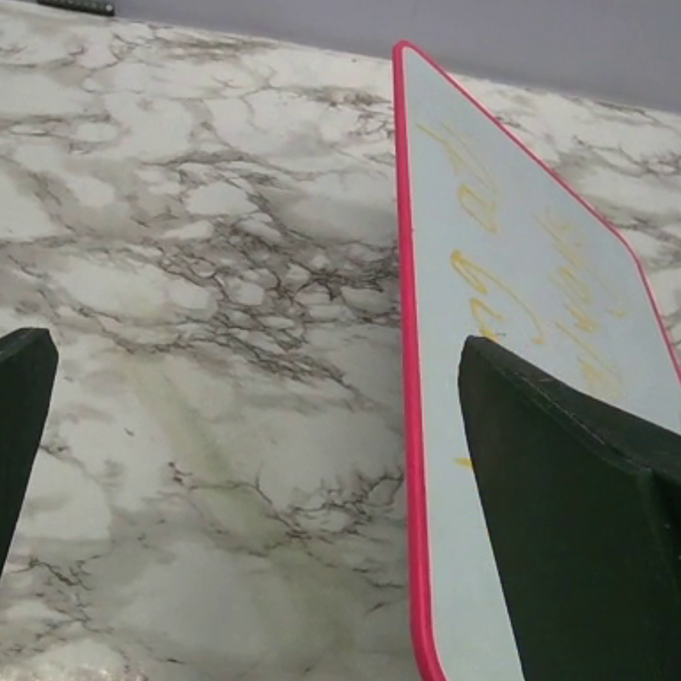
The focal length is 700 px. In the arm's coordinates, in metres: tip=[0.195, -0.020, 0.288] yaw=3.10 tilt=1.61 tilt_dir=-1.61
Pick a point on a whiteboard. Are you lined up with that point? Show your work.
Whiteboard: at (508, 258)
Where the gripper would land if lowered vertically: (160, 664)
Error right in the image ≈ 0.172 m
Error up in the image ≈ 0.191 m
Image right, in the arm's axes = (cos(yaw), sin(yaw)) = (cos(3.10), sin(3.10)) = (-0.999, 0.042)
Image up, in the arm's axes = (-sin(yaw), cos(yaw)) = (-0.042, -0.999)
Move = error right × image right + error up × image up = 0.172 × (-0.999, 0.042) + 0.191 × (-0.042, -0.999) = (-0.180, -0.184) m
Goal = tip + move = (0.195, -0.020) + (-0.180, -0.184) = (0.015, -0.204) m
Length of the move = √((-0.180)² + (-0.184)²) = 0.257 m
Lined up (within 0.02 m)? 0.257 ≥ 0.02, so no
